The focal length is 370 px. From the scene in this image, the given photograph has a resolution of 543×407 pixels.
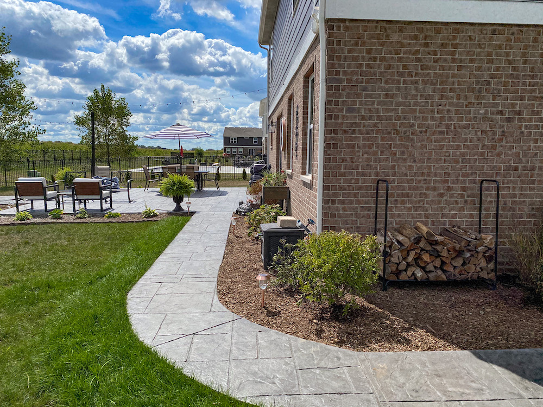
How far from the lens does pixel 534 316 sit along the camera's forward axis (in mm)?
3562

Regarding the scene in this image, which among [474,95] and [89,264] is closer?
[474,95]

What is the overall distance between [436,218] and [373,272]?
1.04 meters

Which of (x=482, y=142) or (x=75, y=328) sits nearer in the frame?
(x=75, y=328)

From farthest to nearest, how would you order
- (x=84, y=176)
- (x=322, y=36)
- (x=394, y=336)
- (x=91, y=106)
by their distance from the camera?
1. (x=91, y=106)
2. (x=84, y=176)
3. (x=322, y=36)
4. (x=394, y=336)

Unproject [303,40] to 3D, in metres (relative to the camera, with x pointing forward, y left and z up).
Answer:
(5.66, -0.49, 2.48)

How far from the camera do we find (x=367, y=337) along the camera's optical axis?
312 cm

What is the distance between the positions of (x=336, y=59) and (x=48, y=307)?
13.3 feet

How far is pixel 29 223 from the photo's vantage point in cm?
816

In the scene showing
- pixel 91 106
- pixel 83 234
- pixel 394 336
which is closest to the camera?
pixel 394 336

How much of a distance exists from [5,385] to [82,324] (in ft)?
2.53

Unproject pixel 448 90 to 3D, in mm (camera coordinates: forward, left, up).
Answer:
(4312, -2055, 1316)

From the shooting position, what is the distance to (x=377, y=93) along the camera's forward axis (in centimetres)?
428

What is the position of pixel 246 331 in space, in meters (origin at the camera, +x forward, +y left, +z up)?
(3.19, 0.22, -1.10)

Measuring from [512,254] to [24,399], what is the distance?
5.07m

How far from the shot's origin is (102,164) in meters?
29.1

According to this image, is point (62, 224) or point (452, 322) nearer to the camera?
point (452, 322)

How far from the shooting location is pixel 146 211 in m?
8.90

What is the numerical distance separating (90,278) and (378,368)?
3.55 meters

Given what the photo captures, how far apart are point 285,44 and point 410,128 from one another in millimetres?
5011

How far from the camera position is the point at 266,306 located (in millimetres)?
3723

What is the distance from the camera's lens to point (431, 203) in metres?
4.45

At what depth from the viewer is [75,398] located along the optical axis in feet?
7.64
